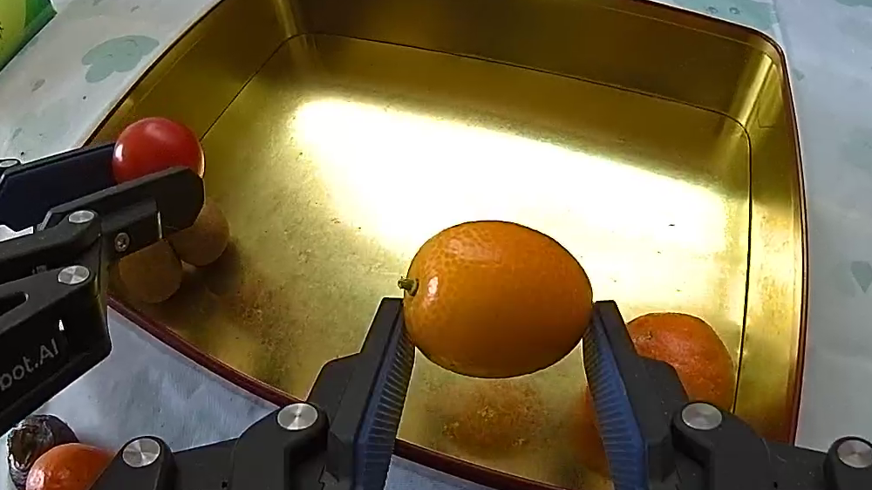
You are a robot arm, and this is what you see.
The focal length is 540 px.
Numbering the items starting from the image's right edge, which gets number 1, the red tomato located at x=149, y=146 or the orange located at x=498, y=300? the orange
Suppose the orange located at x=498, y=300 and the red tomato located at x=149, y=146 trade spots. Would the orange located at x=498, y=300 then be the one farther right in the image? no
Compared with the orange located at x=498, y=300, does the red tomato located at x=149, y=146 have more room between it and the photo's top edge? no
